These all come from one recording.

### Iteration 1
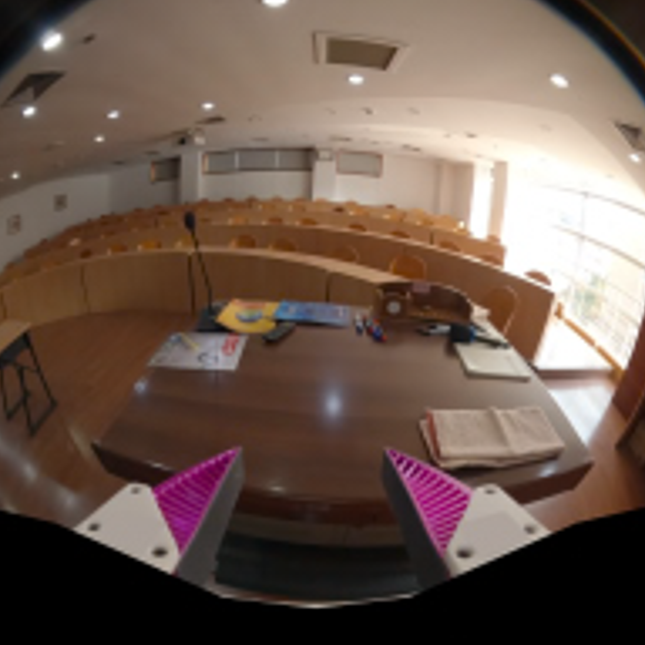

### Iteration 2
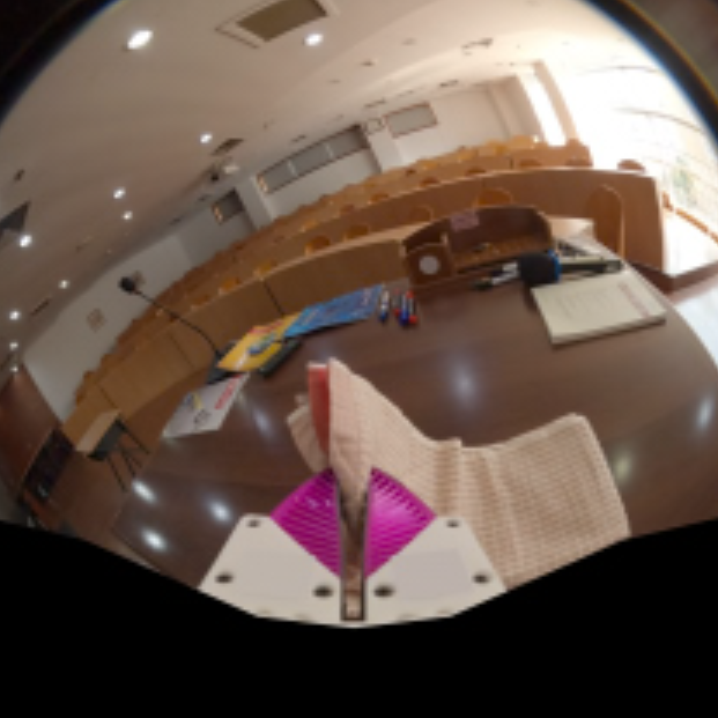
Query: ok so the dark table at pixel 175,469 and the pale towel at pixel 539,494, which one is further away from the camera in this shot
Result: the dark table
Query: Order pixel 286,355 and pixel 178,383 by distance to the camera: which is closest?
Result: pixel 286,355
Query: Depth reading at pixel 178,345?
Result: about 3.56 m
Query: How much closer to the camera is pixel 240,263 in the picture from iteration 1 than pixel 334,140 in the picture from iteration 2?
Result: 2.93 m
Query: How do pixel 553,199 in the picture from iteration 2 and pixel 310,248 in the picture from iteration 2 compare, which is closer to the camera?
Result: pixel 553,199 in the picture from iteration 2
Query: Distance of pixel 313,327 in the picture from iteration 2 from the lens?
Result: about 0.83 m
